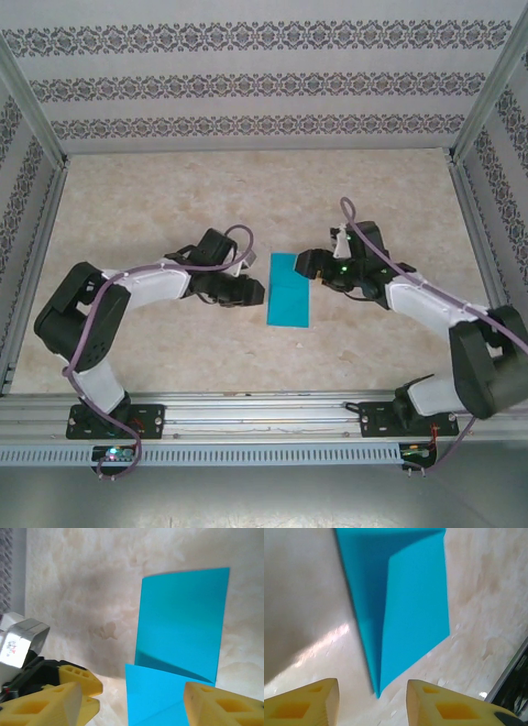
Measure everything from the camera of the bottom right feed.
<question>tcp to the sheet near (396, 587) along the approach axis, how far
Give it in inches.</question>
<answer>Approx. 2.6 in.</answer>
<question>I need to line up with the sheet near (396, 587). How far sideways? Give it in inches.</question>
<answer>Right by 0.6 in.</answer>
